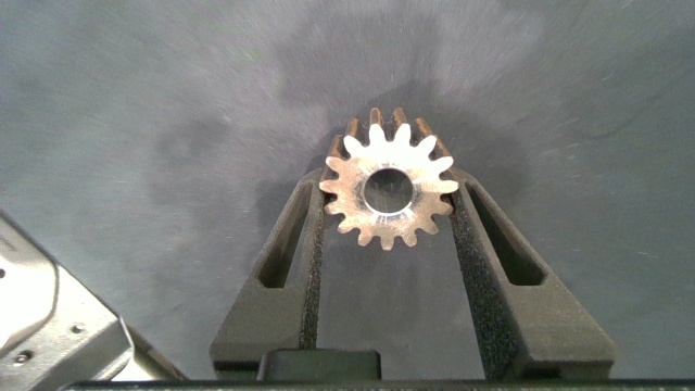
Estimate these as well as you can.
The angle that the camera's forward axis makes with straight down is 21°.
